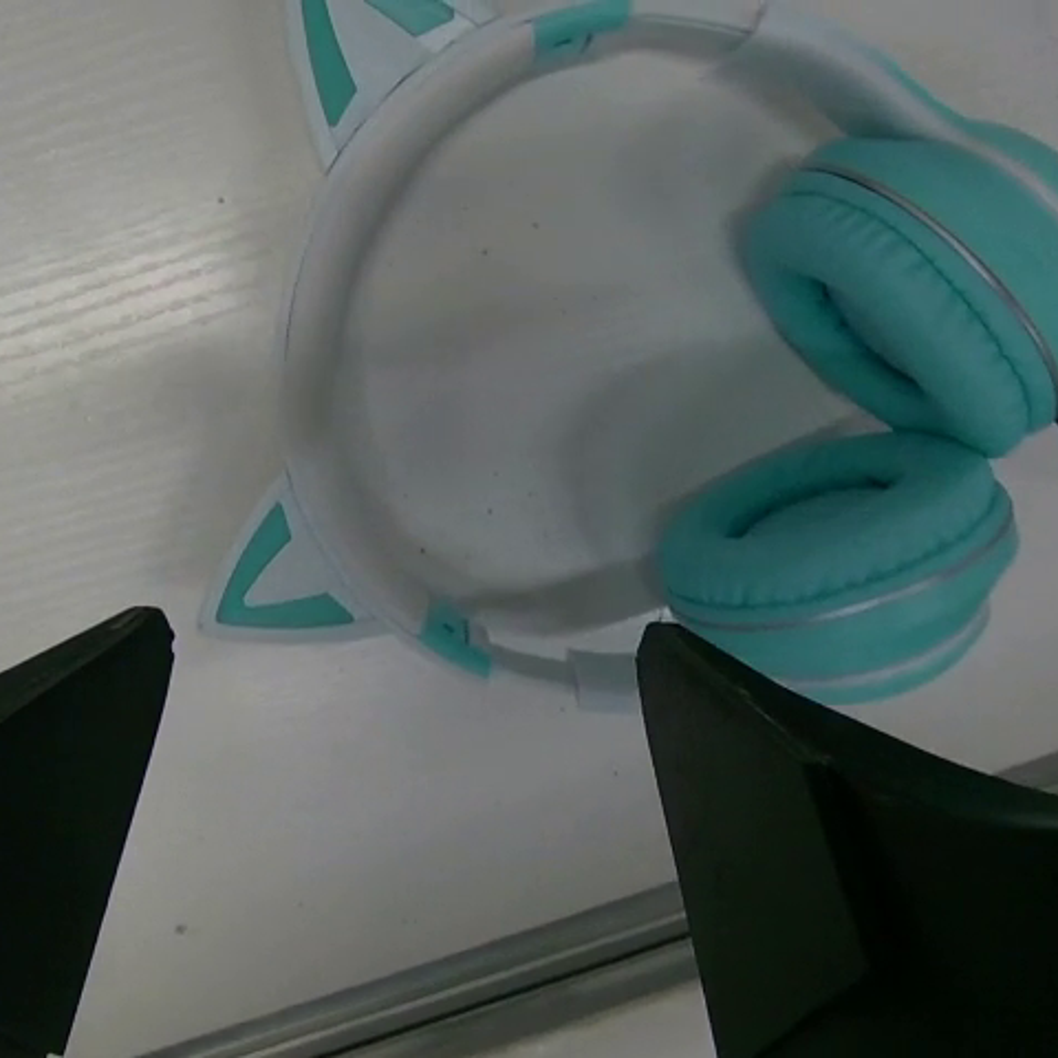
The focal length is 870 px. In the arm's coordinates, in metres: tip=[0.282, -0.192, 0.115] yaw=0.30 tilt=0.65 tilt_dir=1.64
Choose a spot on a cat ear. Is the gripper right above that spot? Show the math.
Cat ear: pixel (274, 589)
Going straight down, the gripper lands at: (355, 513)
Gap right in the image ~ -0.022 m
Gap up in the image ~ -0.017 m
Image right, in the arm's axes = (cos(yaw), sin(yaw)) = (cos(0.30), sin(0.30)) = (0.955, 0.296)
Image up, in the arm's axes = (-sin(yaw), cos(yaw)) = (-0.296, 0.955)
Move = gap right * image right + gap up * image up = -0.022 * (0.955, 0.296) + (-0.017) * (-0.296, 0.955) = (-0.016, -0.023) m
New position = tip + move = (0.282, -0.192) + (-0.016, -0.023) = (0.266, -0.215) m
Length of the move = sqrt((-0.016)**2 + (-0.023)**2) = 0.028 m
Lined up (within 0.02 m)? 0.028 >= 0.02, so no
